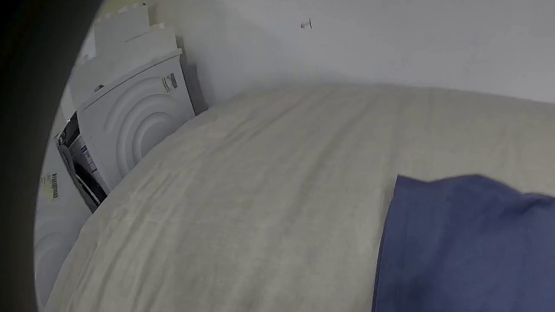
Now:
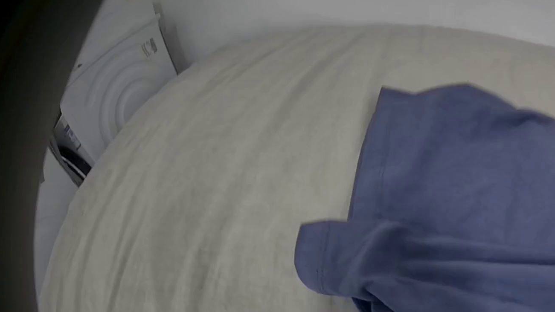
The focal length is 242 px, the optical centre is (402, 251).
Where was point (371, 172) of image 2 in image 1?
[390, 272]
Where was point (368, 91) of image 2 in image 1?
[384, 175]
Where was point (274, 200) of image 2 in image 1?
[299, 293]
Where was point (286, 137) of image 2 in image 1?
[307, 223]
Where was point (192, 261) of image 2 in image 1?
out of view
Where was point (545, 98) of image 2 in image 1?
[549, 174]
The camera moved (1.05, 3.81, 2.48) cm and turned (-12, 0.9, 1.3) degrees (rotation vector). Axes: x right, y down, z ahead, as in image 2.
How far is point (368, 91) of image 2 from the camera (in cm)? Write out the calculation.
Match in image 1: (384, 175)
Lens distortion: too large to triangulate
Depth ≈ 25.4 cm
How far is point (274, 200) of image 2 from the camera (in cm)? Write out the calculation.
Match in image 1: (299, 293)
Lens distortion: too large to triangulate
Depth ≈ 17.7 cm
